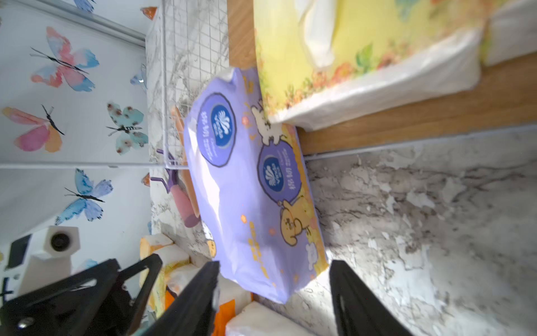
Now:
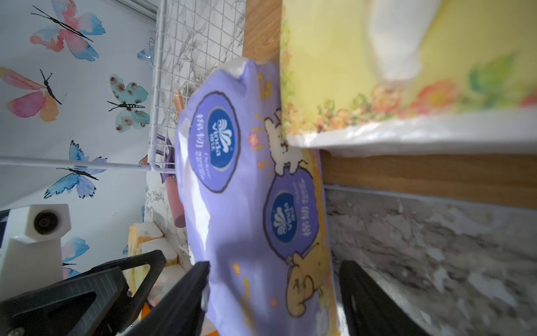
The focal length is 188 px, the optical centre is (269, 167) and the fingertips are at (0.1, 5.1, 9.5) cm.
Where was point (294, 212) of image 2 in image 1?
[280, 170]
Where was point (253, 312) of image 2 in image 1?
[259, 246]
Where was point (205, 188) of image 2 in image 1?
[213, 166]
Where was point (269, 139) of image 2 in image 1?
[256, 120]
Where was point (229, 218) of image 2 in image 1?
[234, 182]
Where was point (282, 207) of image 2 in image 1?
[270, 166]
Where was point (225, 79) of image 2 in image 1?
[220, 83]
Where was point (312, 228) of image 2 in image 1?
[296, 184]
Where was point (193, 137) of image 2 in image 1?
[200, 130]
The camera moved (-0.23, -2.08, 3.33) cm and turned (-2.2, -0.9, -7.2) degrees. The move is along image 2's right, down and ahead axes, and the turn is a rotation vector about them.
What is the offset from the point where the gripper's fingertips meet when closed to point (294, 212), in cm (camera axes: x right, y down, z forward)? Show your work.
Match in image 1: (280, 170)
Lens distortion: small
Corrected for the turn = (280, 170) rotated by (2.2, 0.9, 7.2) degrees = (283, 164)
Disparity in y = 164 − 212 = -48 px
Pixels from centre = 164 − 167 = -3 px
Depth = (focal length × move down − pixels from centre × move ahead) ÷ disparity = (188 × (-2.08) − (-3) × 3.33) ÷ (-48) = (-391.04 − (-9.99)) ÷ (-48) = -381.05 ÷ (-48) = 7.9 cm
Right of the camera = (x − centre x) × depth ÷ focal length = (294 − 269) × 7.9 ÷ 188 = 1.1 cm
Down from the camera = (y − centre y) × depth ÷ focal length = (212 − 167) × 7.9 ÷ 188 = 1.9 cm
Offset = (right, down, depth) − fingertips = (1.1, 1.9, 7.9) − (0.1, 5.1, 9.5) = (1.0, -3.2, -1.6) cm
If I closed now, would that point be between the fingertips? no
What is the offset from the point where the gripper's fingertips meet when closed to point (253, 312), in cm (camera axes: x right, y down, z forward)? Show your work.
Match in image 1: (259, 246)
Lens distortion: small
Corrected for the turn = (259, 246) rotated by (2.2, 0.9, 7.2) degrees = (253, 236)
Disparity in y = 236 − 312 = -76 px
Pixels from centre = 236 − 167 = 69 px
Depth = (focal length × move down − pixels from centre × move ahead) ÷ disparity = (188 × (-2.08) − 69 × 3.33) ÷ (-76) = (-391.04 − 229.77) ÷ (-76) = -620.81 ÷ (-76) = 8.2 cm
Right of the camera ≈ -0.7 cm
Down from the camera ≈ 5.9 cm
Offset = (right, down, depth) − fingertips = (-0.7, 5.9, 8.2) − (0.1, 5.1, 9.5) = (-0.8, 0.8, -1.3) cm
If I closed now, would that point be between the fingertips? yes
